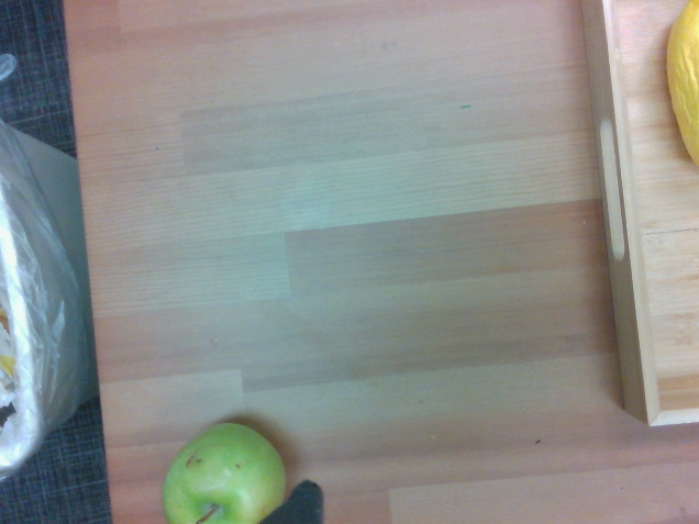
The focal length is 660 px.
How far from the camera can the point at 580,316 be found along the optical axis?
1.413ft

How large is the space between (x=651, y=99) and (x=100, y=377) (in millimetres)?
399

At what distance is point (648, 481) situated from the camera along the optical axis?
42.8 centimetres

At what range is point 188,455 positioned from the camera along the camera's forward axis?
0.393m

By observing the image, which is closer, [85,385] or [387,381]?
[387,381]

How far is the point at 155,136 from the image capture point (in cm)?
44.4

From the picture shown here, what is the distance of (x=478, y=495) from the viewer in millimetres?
432

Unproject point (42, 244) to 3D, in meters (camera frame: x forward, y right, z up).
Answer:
(0.565, -0.258, 0.015)

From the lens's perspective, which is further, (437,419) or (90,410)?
(90,410)

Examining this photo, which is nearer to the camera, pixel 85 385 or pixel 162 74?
pixel 162 74

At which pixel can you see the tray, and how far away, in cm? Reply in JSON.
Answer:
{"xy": [613, 208], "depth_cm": 42.0}

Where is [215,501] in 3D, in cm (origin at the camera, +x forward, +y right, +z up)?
(38.1, -7.5, -13.6)

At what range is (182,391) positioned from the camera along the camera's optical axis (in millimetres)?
439

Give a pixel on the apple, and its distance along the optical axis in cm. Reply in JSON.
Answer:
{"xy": [224, 479], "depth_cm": 38.3}

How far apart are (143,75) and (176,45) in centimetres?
2.9

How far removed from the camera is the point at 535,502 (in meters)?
0.431

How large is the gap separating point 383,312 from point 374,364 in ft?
0.112

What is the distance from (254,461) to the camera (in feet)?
1.287
